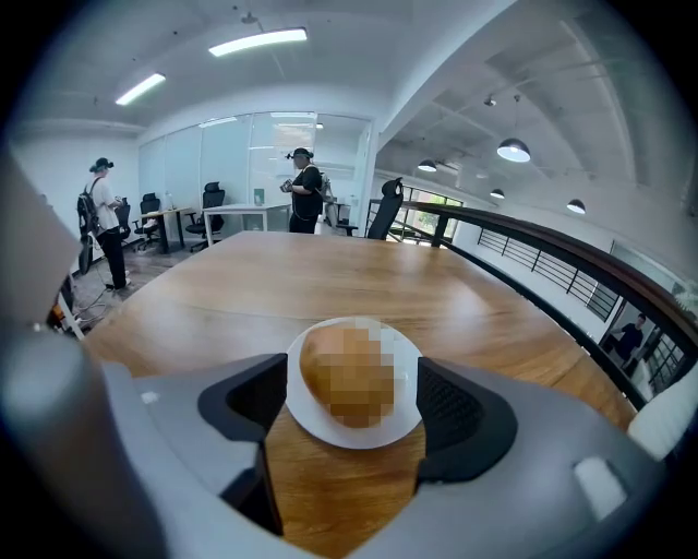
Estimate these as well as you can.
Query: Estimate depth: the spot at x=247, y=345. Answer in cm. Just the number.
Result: 17.8
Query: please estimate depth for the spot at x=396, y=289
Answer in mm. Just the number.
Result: 348
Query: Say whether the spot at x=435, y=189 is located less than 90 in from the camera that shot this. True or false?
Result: false
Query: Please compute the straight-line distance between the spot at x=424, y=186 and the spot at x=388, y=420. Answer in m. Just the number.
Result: 6.671
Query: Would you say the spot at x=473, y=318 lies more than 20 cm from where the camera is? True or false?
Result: true
